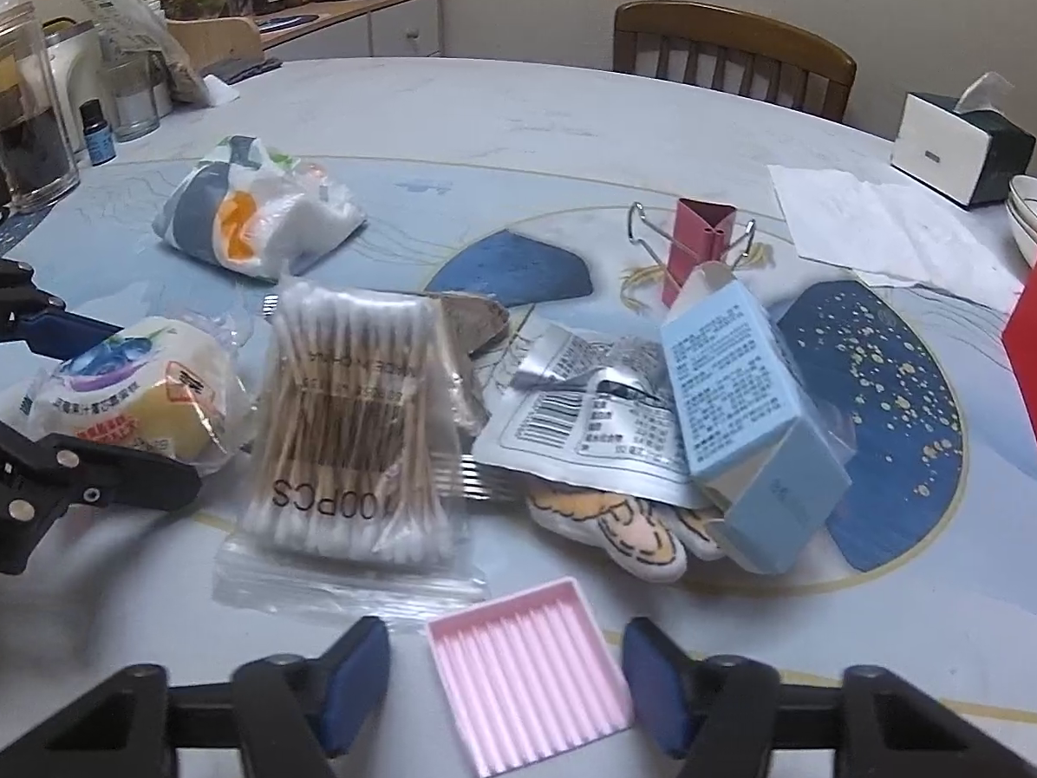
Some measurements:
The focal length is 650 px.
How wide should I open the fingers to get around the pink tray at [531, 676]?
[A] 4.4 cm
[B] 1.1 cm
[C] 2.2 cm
A

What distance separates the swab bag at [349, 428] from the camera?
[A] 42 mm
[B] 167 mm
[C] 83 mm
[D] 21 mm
B

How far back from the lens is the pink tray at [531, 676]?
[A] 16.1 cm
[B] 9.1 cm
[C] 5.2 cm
A

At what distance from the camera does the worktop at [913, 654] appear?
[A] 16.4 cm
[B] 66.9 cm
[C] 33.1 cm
A

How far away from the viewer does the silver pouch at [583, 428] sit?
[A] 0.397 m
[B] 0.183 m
B

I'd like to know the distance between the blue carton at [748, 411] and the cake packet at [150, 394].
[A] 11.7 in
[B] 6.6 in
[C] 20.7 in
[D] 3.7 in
B

